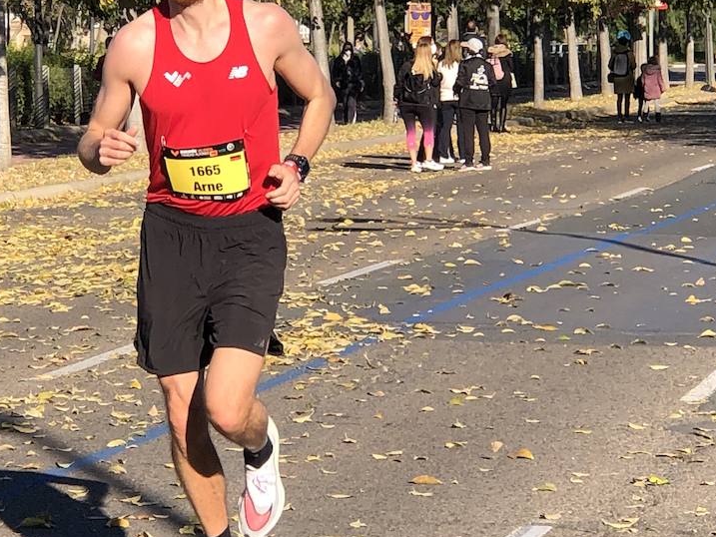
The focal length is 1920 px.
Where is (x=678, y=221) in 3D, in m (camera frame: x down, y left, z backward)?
(-0.47, -3.19, -19.21)

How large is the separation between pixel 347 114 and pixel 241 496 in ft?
139

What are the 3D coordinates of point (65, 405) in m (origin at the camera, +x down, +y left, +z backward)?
(0.67, 1.43, -9.36)

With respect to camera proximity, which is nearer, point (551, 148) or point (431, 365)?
point (431, 365)

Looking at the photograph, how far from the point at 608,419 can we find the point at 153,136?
3.92m

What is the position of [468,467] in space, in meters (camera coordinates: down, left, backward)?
(0.81, -0.45, -7.88)

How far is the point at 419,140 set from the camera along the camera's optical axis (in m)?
29.6

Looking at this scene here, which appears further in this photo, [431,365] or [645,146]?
[645,146]

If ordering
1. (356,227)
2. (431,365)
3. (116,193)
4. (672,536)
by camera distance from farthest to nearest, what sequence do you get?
(116,193), (356,227), (431,365), (672,536)

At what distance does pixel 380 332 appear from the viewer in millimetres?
11774

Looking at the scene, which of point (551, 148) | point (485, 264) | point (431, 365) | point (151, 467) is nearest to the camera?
point (151, 467)

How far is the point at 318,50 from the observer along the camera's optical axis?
141ft

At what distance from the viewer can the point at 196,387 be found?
5.71 meters

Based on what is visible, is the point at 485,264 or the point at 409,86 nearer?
the point at 485,264

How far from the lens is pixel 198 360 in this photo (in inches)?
223

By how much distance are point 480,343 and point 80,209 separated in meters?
12.0

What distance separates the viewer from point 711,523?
6.91 m

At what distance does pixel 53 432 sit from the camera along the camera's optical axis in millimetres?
8682

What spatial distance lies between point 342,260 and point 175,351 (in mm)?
10492

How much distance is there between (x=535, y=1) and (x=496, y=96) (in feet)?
44.2

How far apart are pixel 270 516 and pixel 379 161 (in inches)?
991

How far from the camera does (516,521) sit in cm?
696

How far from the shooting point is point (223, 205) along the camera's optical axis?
5587 mm
